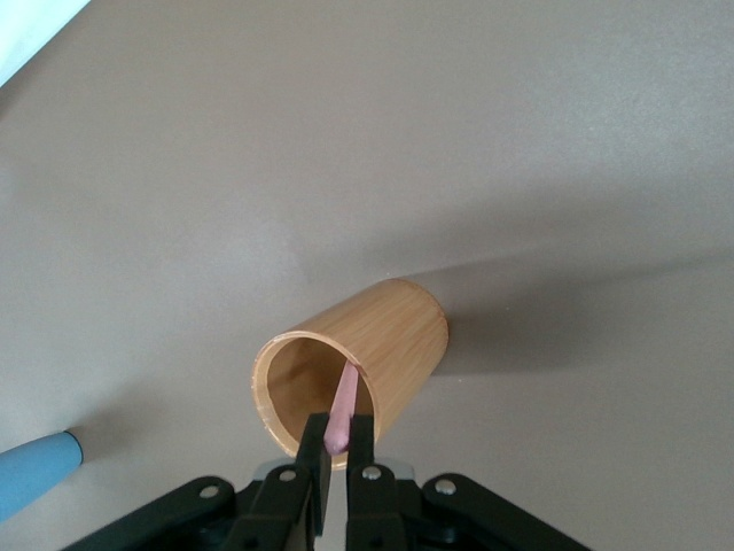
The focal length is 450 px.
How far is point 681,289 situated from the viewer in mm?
269

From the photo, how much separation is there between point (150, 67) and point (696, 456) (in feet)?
1.744

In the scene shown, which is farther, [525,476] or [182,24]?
[182,24]

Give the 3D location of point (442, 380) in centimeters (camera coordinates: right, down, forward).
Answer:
(5.7, 8.2, 35.1)

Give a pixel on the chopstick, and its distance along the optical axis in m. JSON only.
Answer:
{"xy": [346, 402], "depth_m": 0.174}

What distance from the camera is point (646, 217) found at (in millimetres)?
269

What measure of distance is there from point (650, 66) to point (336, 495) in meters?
0.419

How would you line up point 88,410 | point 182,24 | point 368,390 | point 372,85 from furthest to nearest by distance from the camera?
point 88,410, point 182,24, point 372,85, point 368,390

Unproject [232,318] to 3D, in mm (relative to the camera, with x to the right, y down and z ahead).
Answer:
(-134, 40, 431)

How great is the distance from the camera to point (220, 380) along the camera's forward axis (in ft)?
1.503

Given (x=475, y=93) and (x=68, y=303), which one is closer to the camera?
(x=475, y=93)

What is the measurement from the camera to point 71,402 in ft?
1.941

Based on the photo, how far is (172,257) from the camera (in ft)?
1.469

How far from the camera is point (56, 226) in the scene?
52.0cm

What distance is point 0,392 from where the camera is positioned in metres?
0.669

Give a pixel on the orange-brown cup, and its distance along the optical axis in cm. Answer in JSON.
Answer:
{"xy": [368, 344], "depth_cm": 24.4}

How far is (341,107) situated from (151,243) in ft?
0.835

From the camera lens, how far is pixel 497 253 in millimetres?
311

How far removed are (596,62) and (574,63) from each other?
0.041 ft
